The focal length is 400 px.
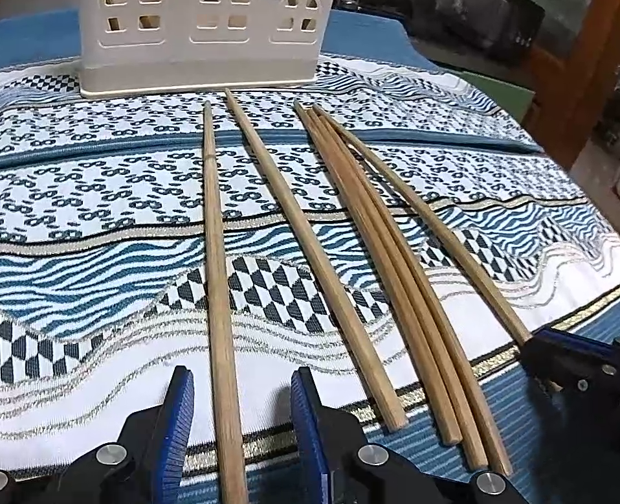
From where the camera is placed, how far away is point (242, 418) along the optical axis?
4.74 inches

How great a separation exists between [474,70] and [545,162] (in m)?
0.66

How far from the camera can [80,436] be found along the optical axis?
0.324ft

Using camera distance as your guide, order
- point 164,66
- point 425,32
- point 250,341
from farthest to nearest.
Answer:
point 425,32 > point 164,66 > point 250,341

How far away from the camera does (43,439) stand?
0.09m

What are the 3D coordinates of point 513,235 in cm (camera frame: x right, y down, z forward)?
(13.9, -1.3, 24.6)

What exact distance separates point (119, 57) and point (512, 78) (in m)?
1.12

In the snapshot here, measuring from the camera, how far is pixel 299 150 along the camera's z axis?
241mm

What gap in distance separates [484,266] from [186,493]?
188mm

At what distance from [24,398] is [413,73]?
18.76 inches

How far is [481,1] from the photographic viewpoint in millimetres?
898

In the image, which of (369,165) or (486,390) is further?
(369,165)

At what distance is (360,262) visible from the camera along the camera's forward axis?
7.33 inches

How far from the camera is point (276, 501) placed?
105 millimetres

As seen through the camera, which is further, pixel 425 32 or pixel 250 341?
pixel 425 32

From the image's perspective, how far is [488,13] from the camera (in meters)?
0.90

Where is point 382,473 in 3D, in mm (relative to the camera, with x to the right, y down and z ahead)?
(16, 44, 72)

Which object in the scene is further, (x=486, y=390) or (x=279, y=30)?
(x=279, y=30)

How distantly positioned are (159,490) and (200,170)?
6.67 inches

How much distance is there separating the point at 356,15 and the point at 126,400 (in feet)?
1.90

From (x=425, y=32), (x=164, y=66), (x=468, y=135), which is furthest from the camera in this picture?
(x=425, y=32)

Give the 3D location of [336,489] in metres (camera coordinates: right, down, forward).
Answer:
(0.007, 0.046, 0.069)

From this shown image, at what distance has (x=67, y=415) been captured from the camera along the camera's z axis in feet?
0.33
